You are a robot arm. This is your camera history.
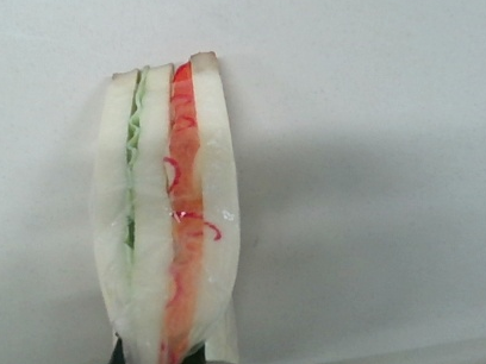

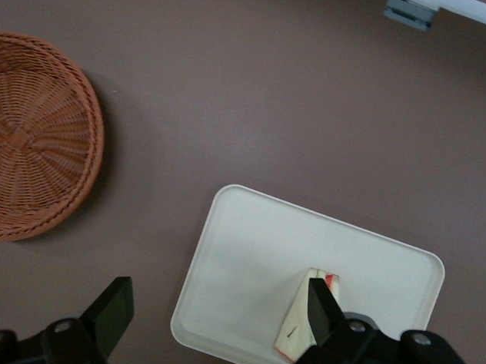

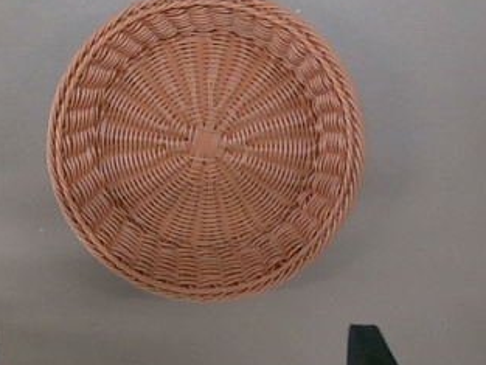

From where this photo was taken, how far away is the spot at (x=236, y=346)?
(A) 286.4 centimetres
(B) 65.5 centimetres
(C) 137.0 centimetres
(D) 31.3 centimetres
B
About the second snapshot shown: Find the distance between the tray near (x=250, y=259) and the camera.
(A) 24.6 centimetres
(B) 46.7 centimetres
B
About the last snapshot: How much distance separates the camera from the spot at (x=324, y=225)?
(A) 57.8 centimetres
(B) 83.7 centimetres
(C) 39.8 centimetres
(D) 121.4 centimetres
A
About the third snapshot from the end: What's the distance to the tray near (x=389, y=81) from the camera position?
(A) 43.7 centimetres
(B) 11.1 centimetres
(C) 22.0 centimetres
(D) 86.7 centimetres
C
